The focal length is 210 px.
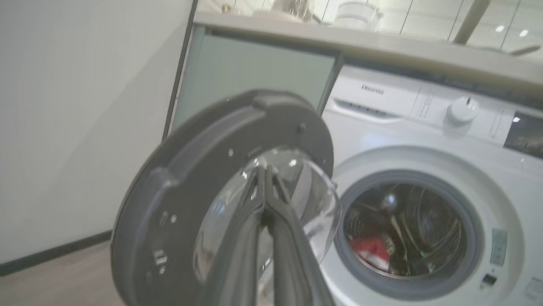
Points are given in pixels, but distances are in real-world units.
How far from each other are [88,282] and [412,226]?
3.233 ft

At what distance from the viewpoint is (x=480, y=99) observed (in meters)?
0.43

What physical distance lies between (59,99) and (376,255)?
3.087ft

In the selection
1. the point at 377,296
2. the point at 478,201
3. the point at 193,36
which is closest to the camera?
the point at 478,201

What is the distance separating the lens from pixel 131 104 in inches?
27.06

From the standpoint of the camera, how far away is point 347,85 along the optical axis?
21.87 inches

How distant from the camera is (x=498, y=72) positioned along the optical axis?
1.273ft

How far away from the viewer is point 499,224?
41.8cm

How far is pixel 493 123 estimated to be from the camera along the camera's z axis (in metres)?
0.42

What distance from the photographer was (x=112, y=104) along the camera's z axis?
63.8 cm

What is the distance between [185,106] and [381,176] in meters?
0.71

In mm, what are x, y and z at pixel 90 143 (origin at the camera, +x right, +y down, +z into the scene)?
(-546, -10, 625)

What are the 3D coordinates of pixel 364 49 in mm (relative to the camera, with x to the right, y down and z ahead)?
(229, -237, 500)

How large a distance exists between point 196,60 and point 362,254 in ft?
2.75

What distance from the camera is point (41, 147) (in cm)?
52.6

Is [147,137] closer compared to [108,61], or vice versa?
[108,61]

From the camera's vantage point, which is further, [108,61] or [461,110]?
[108,61]

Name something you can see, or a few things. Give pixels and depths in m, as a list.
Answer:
- white wall (63, 127): 0.553 m
